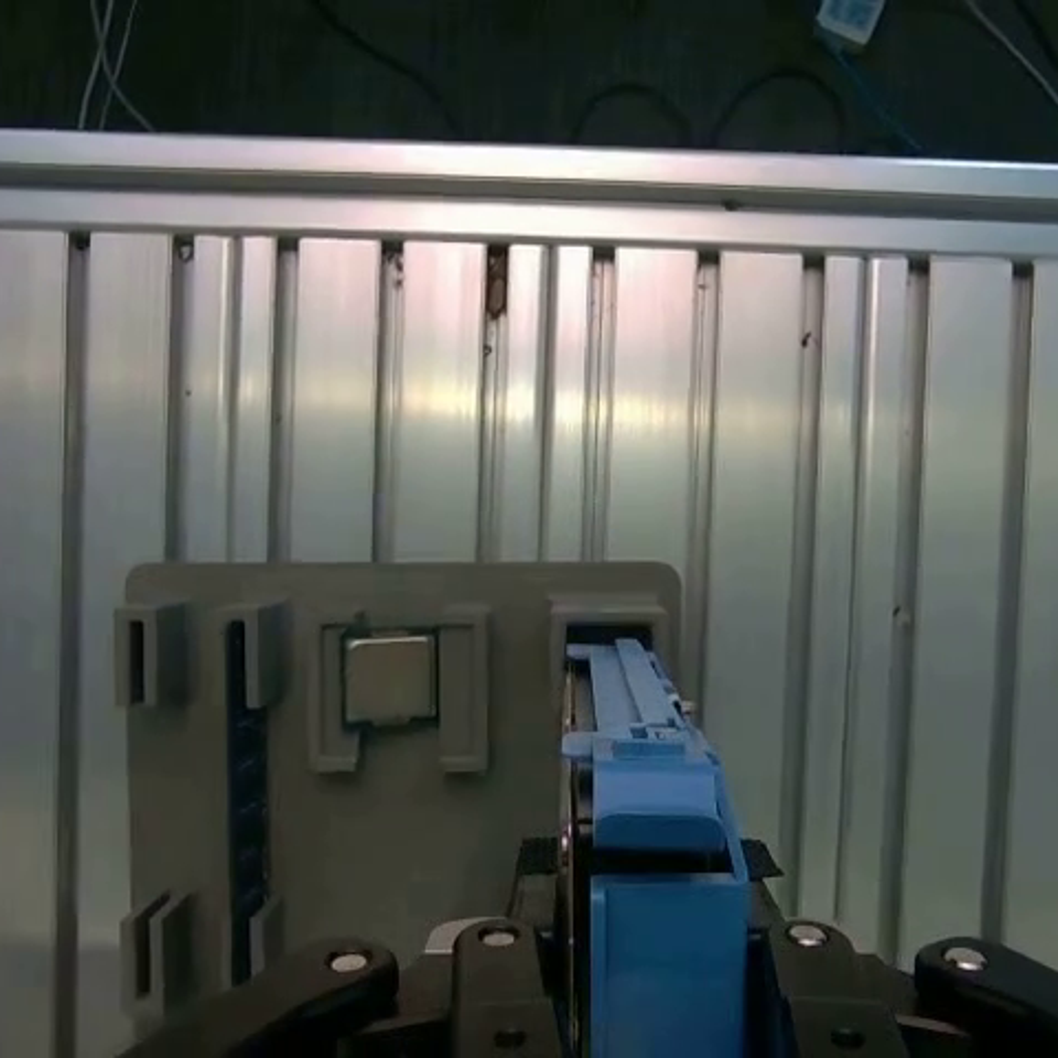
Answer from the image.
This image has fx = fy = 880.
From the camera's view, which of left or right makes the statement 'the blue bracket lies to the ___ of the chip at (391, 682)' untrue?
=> left
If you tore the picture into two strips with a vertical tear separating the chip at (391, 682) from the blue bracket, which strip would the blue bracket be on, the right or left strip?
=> right
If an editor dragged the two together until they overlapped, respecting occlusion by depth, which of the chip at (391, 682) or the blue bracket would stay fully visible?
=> the blue bracket
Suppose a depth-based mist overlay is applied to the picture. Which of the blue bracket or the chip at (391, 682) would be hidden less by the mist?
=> the blue bracket
